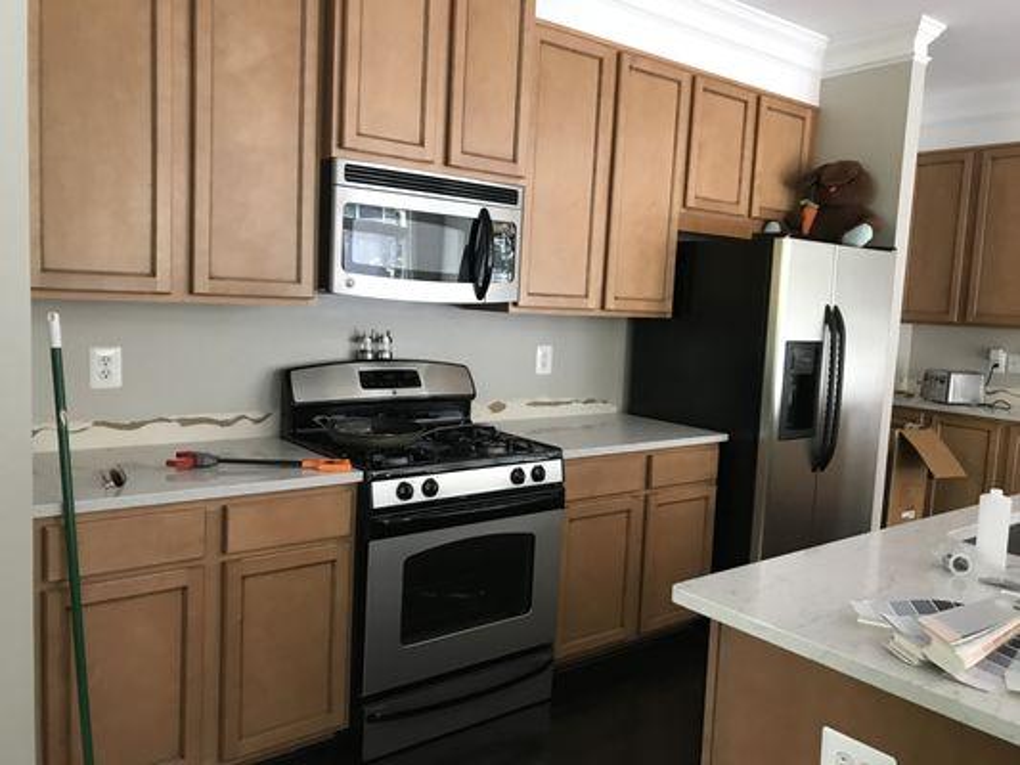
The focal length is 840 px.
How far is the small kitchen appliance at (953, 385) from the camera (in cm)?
471.1
